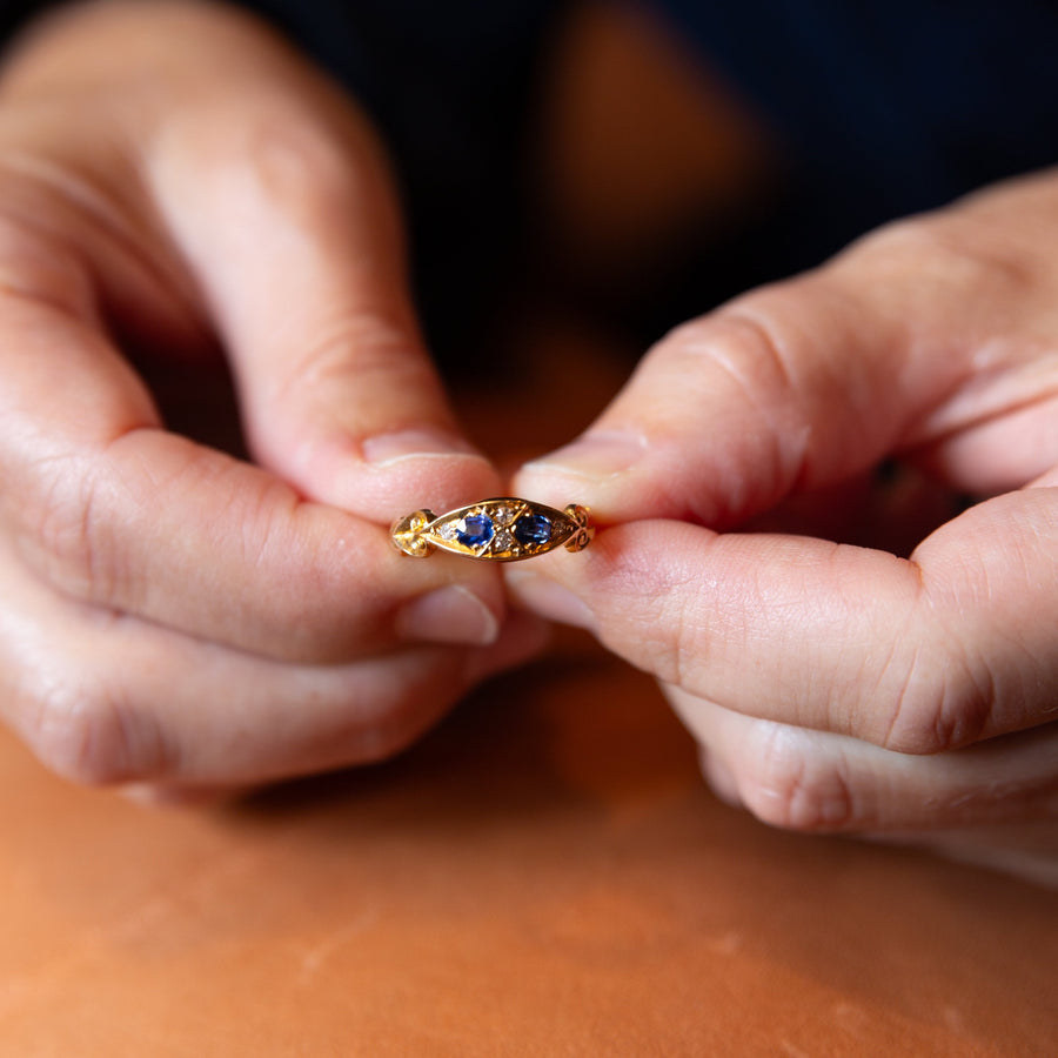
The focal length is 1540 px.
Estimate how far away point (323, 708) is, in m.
0.15
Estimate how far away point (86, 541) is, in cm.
14.6
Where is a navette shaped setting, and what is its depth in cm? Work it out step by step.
Pixel: (494, 529)
Edges: (390, 534), (590, 527)
Size in pixels = sqrt((590 - 390)**2 + (534 - 527)**2) = 200 px
True size ~ 1.8 cm
Depth = focal length * true size / size in pixels = 1540 * 1.8 / 200 = 13.9 cm
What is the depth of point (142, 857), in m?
0.16
